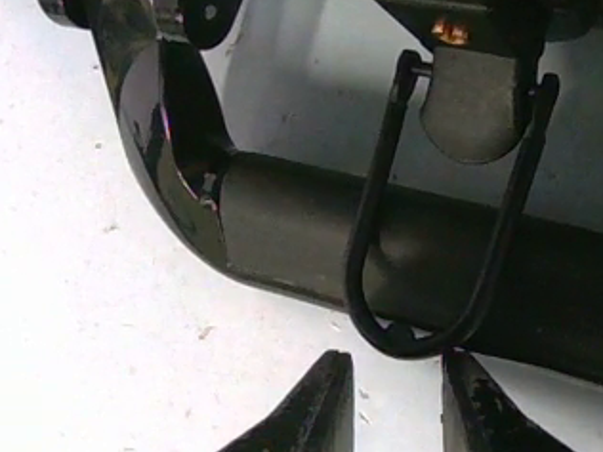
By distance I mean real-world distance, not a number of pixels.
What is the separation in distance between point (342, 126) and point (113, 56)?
0.045 m

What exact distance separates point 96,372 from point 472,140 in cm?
11.1

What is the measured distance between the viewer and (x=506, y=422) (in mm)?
102

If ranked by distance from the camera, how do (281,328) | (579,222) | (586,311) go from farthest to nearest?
(281,328), (579,222), (586,311)

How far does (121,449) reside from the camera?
192 millimetres

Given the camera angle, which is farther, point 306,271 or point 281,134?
point 281,134

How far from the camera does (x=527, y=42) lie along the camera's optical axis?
11.8cm

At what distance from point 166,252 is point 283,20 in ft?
0.188

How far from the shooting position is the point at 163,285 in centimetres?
18.9

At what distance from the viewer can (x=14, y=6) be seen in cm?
22.0

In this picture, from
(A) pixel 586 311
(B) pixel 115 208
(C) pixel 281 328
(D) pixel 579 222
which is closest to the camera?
(A) pixel 586 311

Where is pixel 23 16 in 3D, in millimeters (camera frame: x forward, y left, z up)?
(217, 68, 52)

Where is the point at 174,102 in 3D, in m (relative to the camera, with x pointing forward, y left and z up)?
(0.153, 0.022, 0.022)

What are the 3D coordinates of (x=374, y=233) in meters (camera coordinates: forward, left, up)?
(0.137, -0.013, -0.001)

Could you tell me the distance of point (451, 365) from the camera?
130 mm

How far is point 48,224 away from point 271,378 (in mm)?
73

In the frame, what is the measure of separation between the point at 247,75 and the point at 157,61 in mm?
36

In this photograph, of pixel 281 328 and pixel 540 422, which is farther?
pixel 281 328

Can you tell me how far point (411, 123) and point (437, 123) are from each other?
0.091 feet

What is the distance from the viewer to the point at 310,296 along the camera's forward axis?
15.3 centimetres

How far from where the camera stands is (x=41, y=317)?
0.680ft

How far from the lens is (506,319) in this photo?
0.126 metres

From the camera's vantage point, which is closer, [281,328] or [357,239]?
[357,239]
